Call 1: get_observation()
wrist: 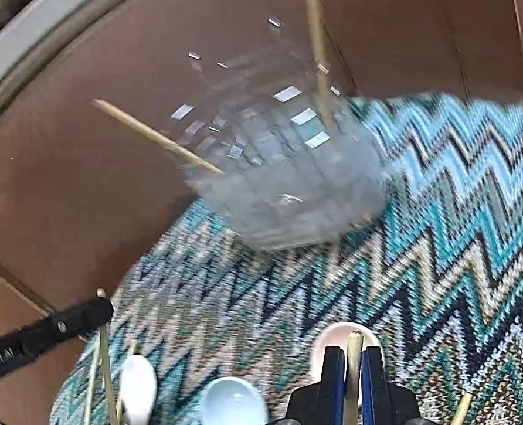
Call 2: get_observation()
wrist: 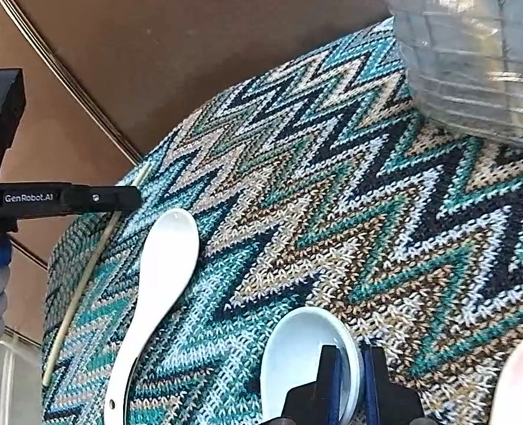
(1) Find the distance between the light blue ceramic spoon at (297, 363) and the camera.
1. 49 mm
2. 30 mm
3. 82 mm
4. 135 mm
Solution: 4
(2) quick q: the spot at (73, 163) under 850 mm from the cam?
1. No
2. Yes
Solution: 2
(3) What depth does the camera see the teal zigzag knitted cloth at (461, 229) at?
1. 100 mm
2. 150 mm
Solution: 2
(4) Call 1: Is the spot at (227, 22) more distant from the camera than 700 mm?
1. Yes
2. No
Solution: 2
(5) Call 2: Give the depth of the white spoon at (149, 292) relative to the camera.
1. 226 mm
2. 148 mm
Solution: 1
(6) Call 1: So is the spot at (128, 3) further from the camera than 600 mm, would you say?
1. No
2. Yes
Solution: 1
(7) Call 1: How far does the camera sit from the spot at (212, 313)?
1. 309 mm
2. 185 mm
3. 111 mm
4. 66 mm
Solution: 1
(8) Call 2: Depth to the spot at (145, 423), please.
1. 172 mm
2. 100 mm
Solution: 1
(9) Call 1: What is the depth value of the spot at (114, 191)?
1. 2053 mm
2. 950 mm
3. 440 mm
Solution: 3
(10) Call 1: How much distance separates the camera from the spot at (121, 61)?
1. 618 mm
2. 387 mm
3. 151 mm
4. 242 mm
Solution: 2
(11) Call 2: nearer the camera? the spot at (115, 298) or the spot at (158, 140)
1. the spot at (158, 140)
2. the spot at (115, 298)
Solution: 2
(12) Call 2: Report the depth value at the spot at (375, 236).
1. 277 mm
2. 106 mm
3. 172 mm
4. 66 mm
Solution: 3
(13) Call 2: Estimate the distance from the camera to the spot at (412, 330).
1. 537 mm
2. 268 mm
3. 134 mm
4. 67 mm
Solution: 3
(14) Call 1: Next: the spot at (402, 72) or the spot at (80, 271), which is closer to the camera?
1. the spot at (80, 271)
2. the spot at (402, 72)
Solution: 1
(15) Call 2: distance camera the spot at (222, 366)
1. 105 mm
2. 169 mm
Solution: 2
